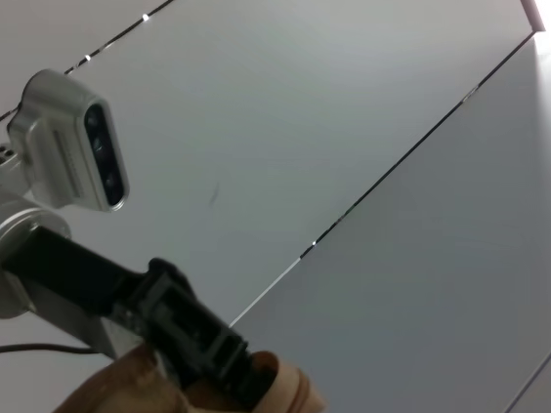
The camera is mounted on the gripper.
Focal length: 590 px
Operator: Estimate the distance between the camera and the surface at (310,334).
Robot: 701 mm
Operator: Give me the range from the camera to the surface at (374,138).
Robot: 895 mm
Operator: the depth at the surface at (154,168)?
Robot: 784 mm
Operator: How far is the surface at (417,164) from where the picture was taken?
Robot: 835 mm
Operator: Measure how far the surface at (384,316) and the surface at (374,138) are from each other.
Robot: 322 mm
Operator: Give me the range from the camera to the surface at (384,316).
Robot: 670 mm
